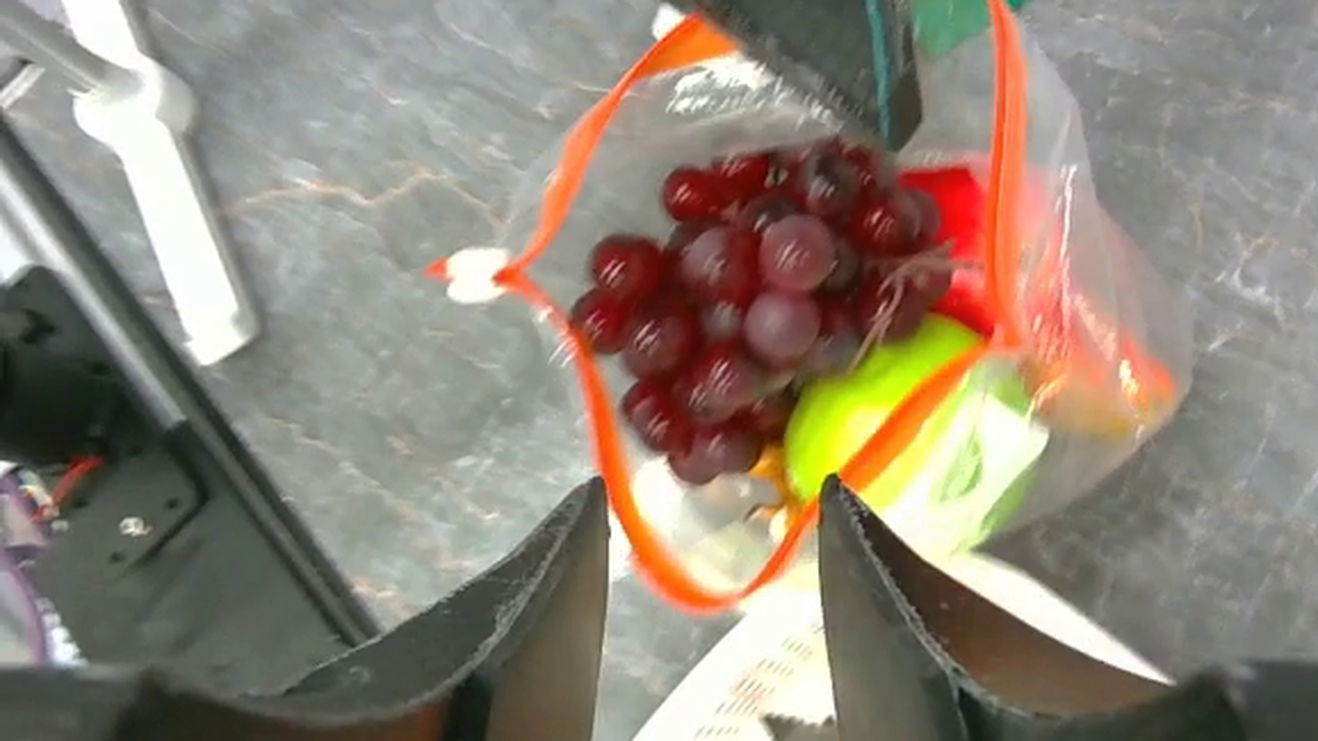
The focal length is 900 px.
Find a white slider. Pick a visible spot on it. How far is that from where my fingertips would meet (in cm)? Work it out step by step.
Where the fingertips would meet: at (714, 505), depth ≈ 14.9 cm
White slider: at (140, 115), depth ≈ 51.3 cm
Forward = object depth − fingertip depth = 51.3 − 14.9 = 36.4 cm
Right of the fingertips ≈ -33.8 cm
Down from the fingertips ≈ -17.5 cm
Total distance = √(forward² + right² + down²) = √(36.4² + (-33.8)² + (-17.5)²) = 52.7 cm
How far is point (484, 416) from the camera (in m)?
0.454
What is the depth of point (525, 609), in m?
0.091
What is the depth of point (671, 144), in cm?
24.3
